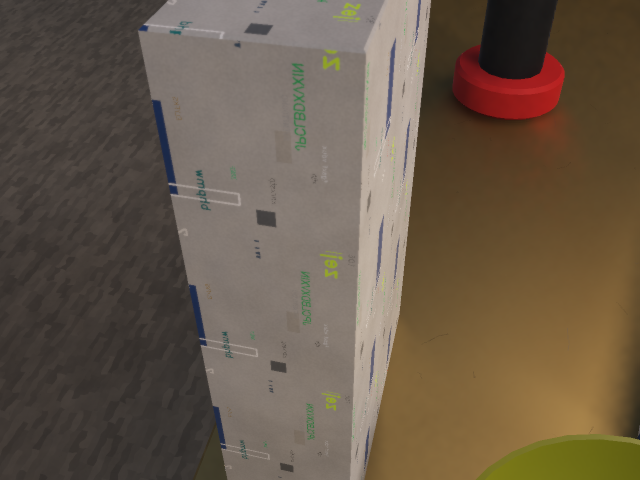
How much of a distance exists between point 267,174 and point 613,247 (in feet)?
1.39

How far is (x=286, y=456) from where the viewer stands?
0.983ft

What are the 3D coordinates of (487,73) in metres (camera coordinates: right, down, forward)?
(0.169, -0.168, 0.682)

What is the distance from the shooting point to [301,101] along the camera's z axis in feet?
0.58

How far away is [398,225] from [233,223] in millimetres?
153

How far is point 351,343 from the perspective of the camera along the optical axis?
0.779ft

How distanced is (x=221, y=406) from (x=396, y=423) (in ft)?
0.55

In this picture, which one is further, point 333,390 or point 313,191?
point 333,390

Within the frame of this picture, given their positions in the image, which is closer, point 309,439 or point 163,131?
point 163,131

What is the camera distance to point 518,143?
649 millimetres

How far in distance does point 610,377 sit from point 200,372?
127.1 cm

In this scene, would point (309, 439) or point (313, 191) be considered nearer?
point (313, 191)

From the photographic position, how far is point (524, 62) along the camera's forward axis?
2.166 ft

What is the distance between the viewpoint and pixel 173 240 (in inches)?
76.96

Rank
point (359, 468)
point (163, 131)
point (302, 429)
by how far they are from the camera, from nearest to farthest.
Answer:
point (163, 131) < point (302, 429) < point (359, 468)

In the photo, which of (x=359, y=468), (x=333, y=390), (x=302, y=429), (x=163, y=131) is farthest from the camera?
(x=359, y=468)

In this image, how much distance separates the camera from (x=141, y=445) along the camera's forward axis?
1457mm

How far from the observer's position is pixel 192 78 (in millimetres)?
181

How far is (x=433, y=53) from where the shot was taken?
0.79 meters

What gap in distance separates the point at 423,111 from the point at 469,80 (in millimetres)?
55

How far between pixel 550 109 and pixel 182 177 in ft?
1.85

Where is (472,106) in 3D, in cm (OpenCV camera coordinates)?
(15.5, -13.6, 68.7)

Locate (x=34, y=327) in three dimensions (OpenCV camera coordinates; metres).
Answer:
(-0.725, 0.222, 1.712)
